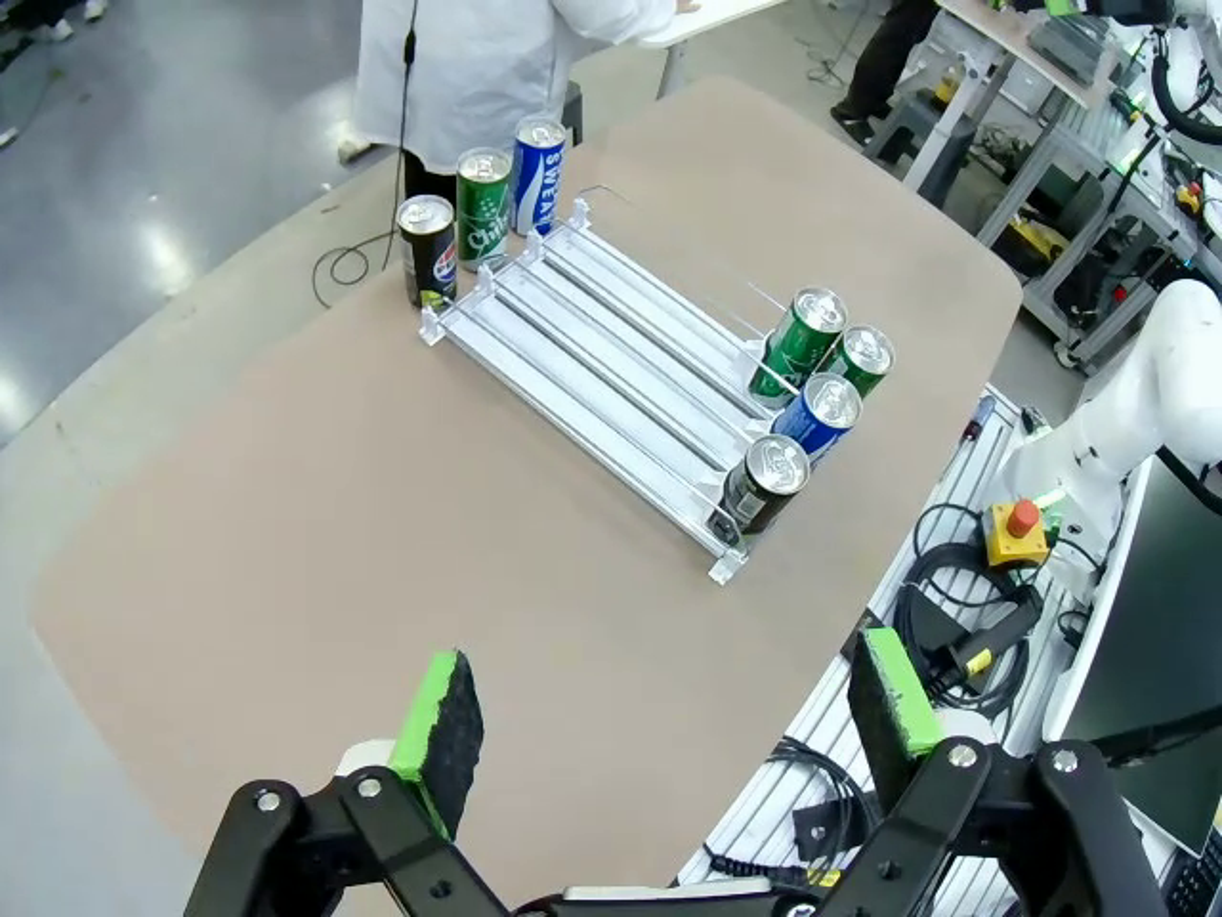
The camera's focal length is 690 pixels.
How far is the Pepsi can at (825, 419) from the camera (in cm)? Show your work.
True size ~ 4.6 cm
Opposite edges: (800, 397), (843, 435)
Size in pixels = sqrt((843 - 800)**2 + (435 - 397)**2) = 57 px
Distance from the camera = focal length * true size / size in pixels = 690 * 4.6 / 57 = 55.7 cm
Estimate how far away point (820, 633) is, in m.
0.607
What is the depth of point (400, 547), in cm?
57.2
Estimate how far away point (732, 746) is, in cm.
55.3
